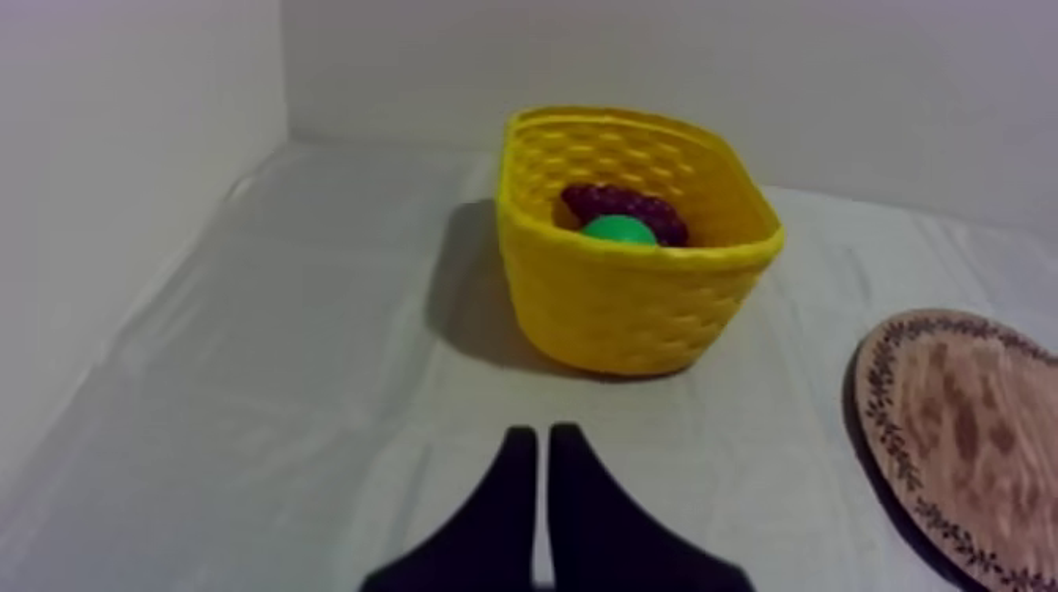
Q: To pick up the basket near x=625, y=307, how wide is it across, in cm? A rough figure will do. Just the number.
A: 16
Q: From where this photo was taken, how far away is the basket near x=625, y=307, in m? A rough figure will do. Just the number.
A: 0.35
